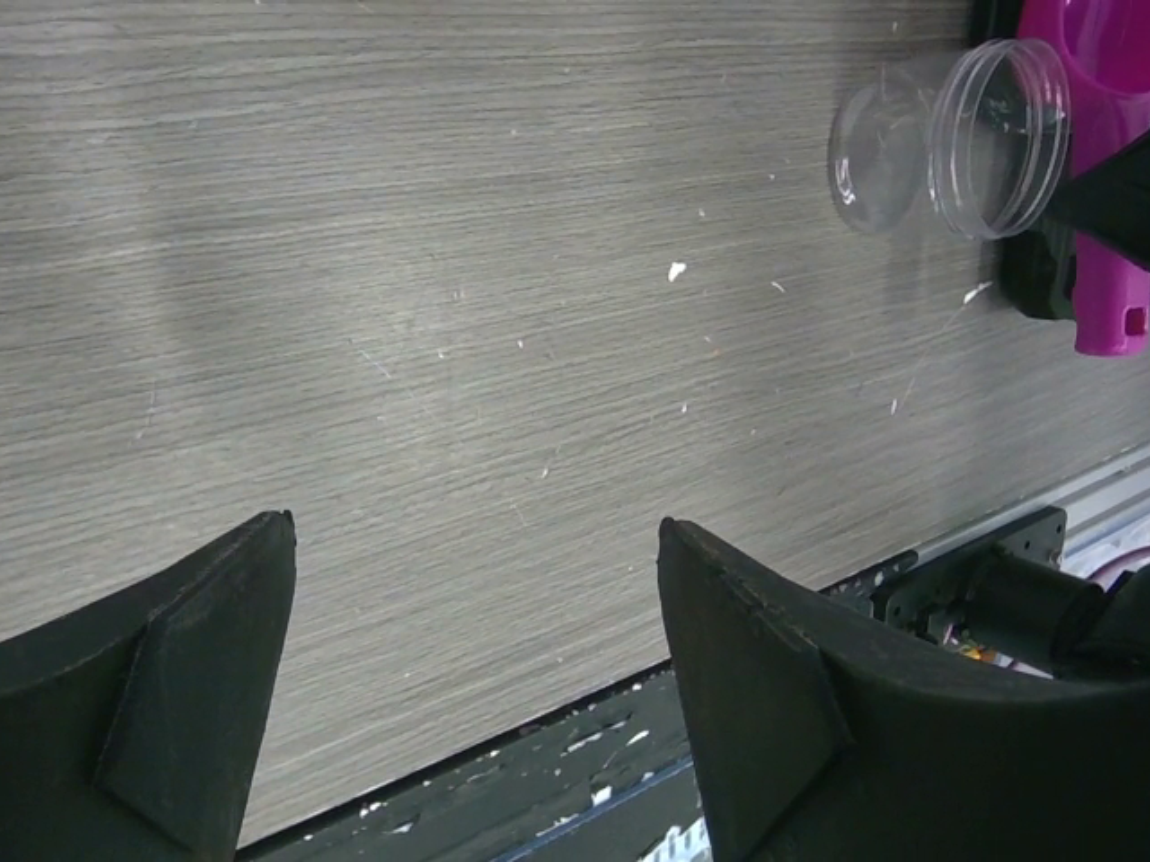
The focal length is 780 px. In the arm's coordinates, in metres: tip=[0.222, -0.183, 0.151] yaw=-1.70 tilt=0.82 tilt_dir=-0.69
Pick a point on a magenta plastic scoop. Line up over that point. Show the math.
Magenta plastic scoop: pixel (1123, 70)
Where the gripper would land: (276, 417)
Gap right in the picture ≈ 0.365 m
Gap up in the picture ≈ 0.139 m
Picture right, in the arm's axes = (cos(yaw), sin(yaw)) = (cos(-1.70), sin(-1.70)) = (-0.129, -0.992)
Picture up, in the arm's axes = (-sin(yaw), cos(yaw)) = (0.992, -0.129)
Move = gap right × picture right + gap up × picture up = 0.365 × (-0.129, -0.992) + 0.139 × (0.992, -0.129) = (0.091, -0.380) m
New position = tip + move = (0.222, -0.183) + (0.091, -0.380) = (0.313, -0.563) m
Distance to move = √(0.091² + (-0.380)²) = 0.391 m
Lined up already (within 0.02 m)? 0.391 ≥ 0.02, so no
